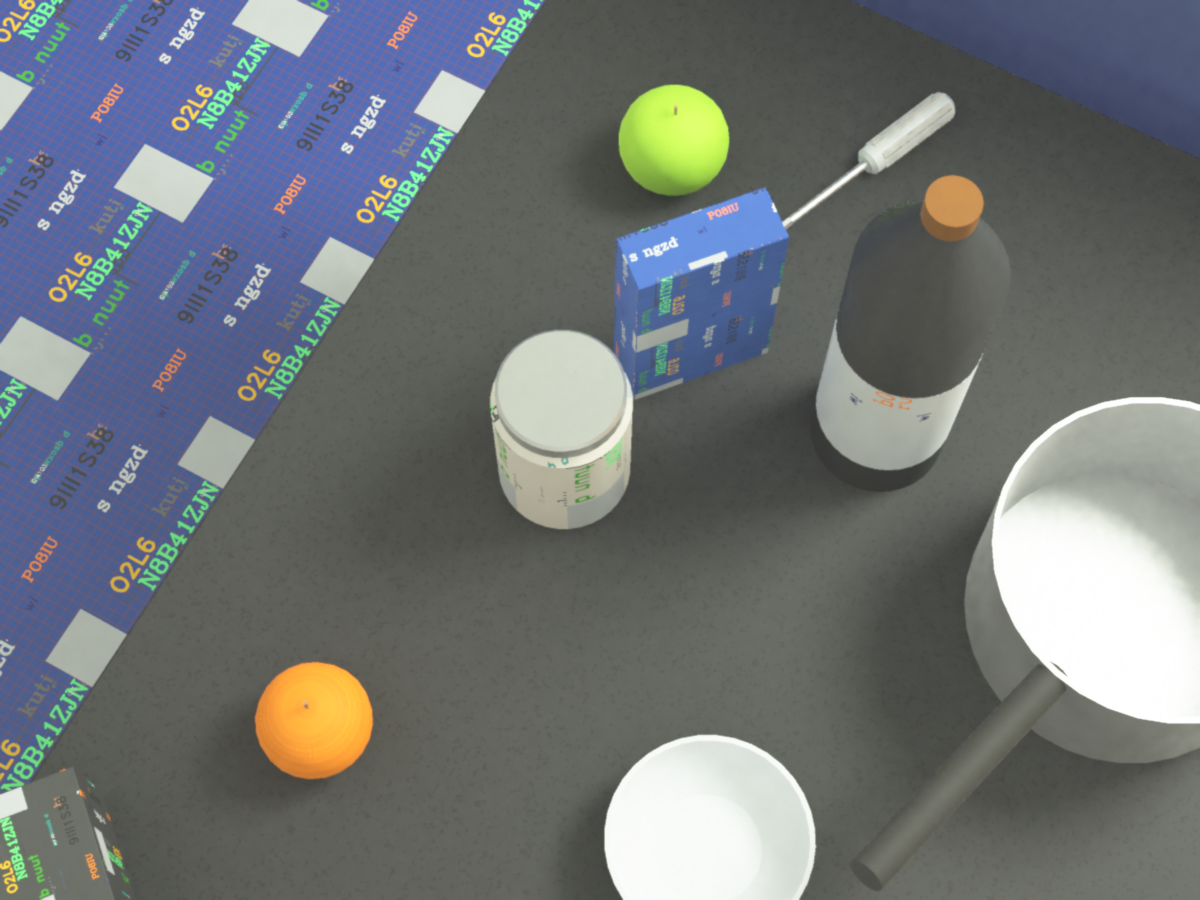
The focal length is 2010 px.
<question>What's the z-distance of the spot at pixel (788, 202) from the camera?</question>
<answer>1.39 metres</answer>
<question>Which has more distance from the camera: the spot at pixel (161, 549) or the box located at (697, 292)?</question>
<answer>the spot at pixel (161, 549)</answer>
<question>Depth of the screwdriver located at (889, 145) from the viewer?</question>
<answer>1.38 metres</answer>
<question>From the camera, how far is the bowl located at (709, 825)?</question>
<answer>1.23 metres</answer>
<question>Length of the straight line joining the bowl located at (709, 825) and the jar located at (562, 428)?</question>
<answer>0.26 metres</answer>
